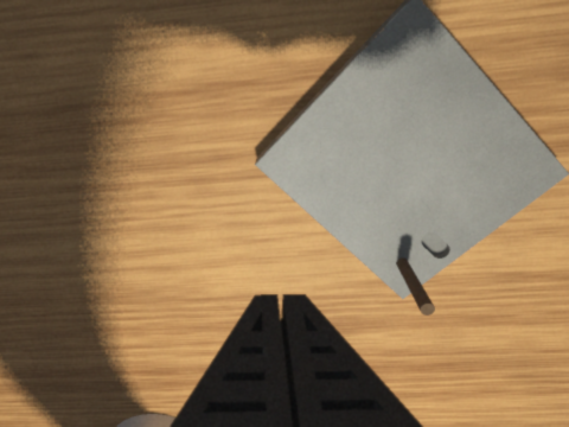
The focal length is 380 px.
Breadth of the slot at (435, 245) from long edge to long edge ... 1.0 cm
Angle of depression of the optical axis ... 68°
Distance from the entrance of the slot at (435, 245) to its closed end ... 0.5 cm
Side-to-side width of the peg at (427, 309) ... 0.7 cm
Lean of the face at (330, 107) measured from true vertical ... 90°
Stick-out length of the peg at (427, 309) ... 4.4 cm
